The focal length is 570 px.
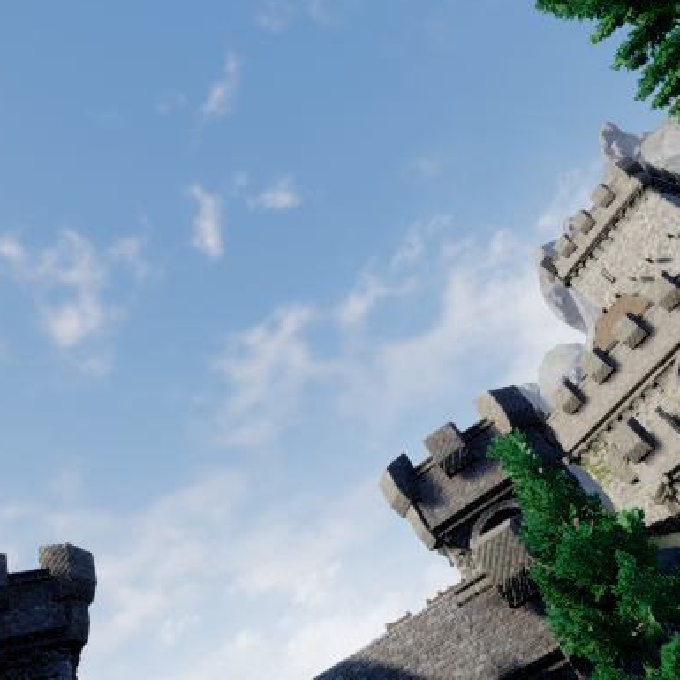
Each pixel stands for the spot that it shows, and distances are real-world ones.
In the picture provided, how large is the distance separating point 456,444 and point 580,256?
3677cm

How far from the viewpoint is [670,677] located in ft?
30.2

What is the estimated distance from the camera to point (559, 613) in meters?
11.1

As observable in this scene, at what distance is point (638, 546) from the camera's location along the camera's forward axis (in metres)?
11.5

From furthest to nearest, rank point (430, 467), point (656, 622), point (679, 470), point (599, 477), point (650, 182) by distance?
1. point (650, 182)
2. point (599, 477)
3. point (679, 470)
4. point (430, 467)
5. point (656, 622)

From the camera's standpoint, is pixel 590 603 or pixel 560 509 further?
pixel 560 509

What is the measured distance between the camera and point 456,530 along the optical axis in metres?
22.4

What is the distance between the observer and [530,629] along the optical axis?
1574cm

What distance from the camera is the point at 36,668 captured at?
630 inches

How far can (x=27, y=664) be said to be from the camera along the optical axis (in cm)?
1606

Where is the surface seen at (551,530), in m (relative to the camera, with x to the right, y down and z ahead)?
(4.24, 3.94, 11.77)

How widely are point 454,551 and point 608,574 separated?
11.6m

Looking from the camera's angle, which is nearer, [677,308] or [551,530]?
[551,530]

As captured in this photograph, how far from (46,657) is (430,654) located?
1188 cm

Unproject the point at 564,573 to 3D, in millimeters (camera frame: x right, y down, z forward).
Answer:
(4320, 4622, 11295)

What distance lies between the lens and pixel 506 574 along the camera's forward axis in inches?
630

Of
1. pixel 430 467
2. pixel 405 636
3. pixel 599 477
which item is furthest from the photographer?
pixel 599 477

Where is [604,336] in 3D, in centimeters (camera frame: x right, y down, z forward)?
(2195, 0, 5008)

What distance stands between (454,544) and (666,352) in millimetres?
20968

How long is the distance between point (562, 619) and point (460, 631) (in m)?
6.36

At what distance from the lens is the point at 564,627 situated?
11.1 metres

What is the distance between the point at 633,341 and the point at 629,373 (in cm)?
203

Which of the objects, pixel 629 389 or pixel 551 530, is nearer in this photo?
pixel 551 530
